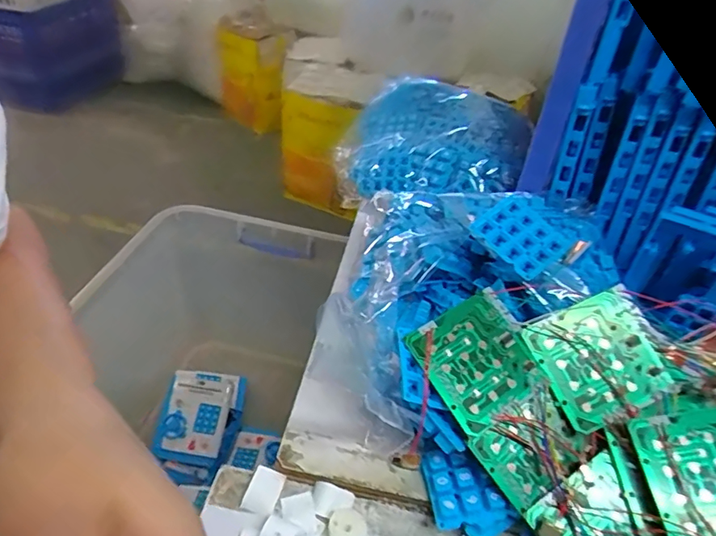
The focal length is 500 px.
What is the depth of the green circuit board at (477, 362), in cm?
31.9
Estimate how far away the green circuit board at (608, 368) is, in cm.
32.0
